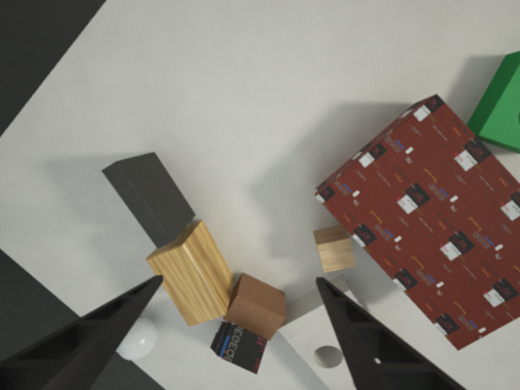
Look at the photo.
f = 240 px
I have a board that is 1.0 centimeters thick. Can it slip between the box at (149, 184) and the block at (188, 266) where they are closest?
no
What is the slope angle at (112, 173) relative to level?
roughly 0°
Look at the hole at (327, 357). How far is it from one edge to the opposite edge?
roughly 3.7 centimeters
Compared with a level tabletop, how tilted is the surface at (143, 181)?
roughly 90°
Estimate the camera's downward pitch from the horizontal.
roughly 72°
